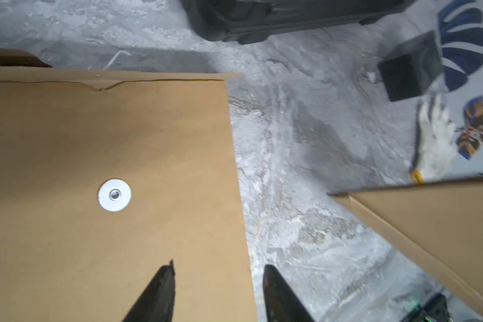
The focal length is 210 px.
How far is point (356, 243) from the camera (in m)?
0.325
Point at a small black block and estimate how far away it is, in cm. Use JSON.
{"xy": [411, 67], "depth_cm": 34.2}
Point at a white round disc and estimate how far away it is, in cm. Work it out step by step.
Location: (113, 193)
Opposite edges: (114, 179), (114, 211)
Span in pixels = 211 − 179 = 32 px
True span ≈ 2.5 cm
Distance = focal length × true span / span in pixels = 210 × 2.5 / 32 = 16.4 cm
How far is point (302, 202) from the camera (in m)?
0.276
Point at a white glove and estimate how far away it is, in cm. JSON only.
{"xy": [437, 152], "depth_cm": 45.0}
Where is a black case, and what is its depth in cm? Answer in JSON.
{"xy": [237, 8], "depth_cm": 17.0}
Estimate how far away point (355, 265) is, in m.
0.322
